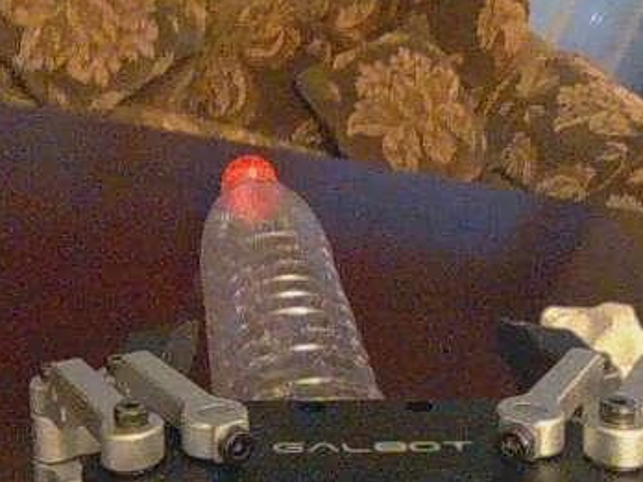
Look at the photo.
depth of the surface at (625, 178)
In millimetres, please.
It's 1364 mm away.
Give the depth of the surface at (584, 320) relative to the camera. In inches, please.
It's 17.5 in away.
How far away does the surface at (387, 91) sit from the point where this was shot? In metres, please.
Approximately 1.490 m.
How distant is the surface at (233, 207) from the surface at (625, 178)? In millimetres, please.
Estimated: 1182 mm.
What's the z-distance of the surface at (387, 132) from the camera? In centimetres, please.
Its depth is about 147.9 cm.
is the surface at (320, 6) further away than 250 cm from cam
No.
